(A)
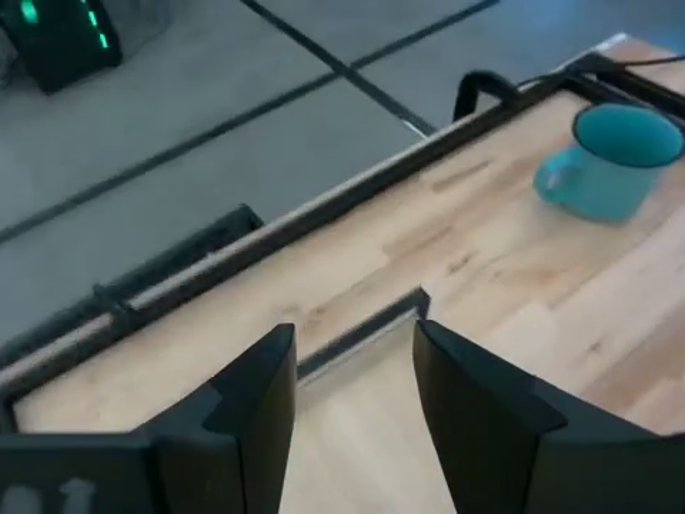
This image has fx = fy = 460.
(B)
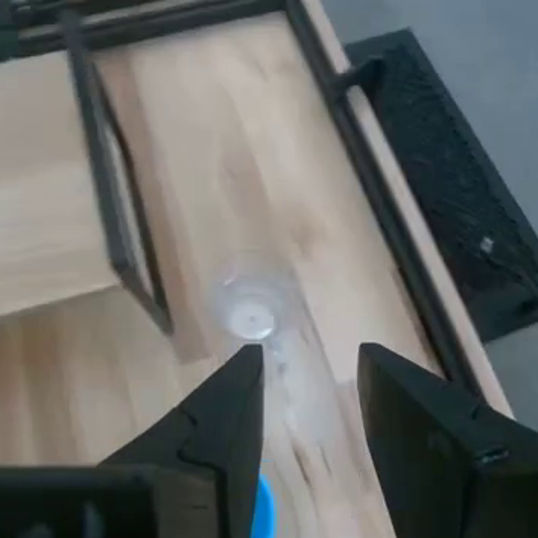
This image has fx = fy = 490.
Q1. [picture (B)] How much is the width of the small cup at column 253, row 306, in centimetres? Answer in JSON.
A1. {"value_cm": 7.9}

